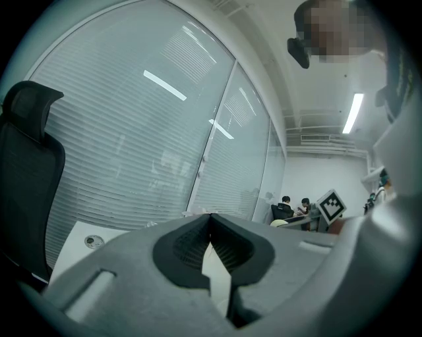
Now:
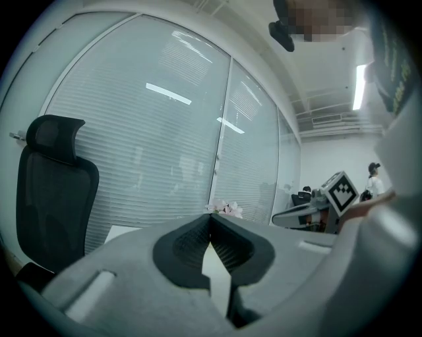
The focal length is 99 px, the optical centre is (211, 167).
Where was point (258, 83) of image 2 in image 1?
[256, 93]
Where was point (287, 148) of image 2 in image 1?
[273, 160]
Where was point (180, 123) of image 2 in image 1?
[170, 117]
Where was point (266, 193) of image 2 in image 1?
[248, 201]
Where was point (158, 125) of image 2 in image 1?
[146, 115]
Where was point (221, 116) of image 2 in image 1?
[214, 118]
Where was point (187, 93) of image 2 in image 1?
[184, 89]
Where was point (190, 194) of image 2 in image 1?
[169, 195]
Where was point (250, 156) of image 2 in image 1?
[237, 163]
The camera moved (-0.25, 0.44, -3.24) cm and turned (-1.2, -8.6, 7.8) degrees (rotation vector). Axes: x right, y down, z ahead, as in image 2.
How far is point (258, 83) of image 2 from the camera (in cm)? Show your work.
Same point in image 1: (256, 93)
Lens distortion: too large to triangulate
Depth: about 107.6 cm
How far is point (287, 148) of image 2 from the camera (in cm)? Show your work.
Same point in image 1: (273, 160)
Lens distortion: too large to triangulate
Depth: about 162.5 cm
